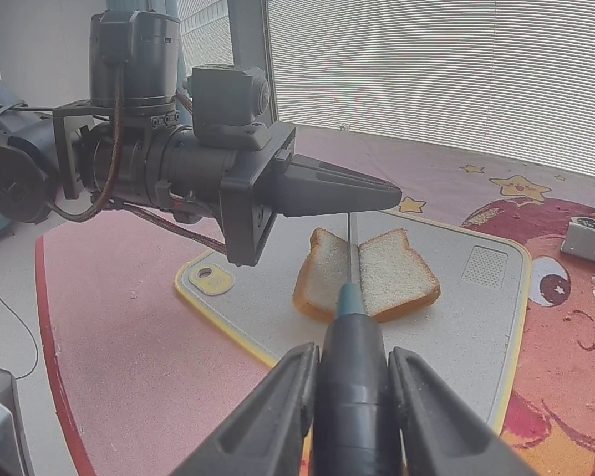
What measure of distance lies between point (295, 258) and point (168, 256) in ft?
0.43

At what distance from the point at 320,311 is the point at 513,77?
2.772 ft

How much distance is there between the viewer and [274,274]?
0.23 m

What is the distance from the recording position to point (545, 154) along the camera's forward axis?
0.61 metres

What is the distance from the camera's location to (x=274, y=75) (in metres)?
1.25

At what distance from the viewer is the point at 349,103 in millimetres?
1036

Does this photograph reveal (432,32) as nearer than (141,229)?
No

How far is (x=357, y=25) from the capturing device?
83.5cm

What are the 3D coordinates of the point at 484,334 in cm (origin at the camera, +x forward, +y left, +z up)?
(15.1, -11.1, -6.3)

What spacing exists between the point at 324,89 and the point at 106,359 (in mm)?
1155

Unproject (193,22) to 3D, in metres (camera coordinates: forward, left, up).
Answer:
(1.476, 0.702, 1.288)

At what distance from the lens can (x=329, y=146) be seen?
1.728 feet

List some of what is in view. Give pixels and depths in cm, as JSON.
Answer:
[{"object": "bread", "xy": [393, 282], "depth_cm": 17.7}]

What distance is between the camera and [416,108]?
84.7 centimetres

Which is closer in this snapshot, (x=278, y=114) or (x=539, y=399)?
(x=539, y=399)

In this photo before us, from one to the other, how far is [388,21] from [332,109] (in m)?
0.43

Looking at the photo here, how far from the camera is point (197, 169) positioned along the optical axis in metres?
0.15

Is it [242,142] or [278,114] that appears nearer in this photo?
[242,142]
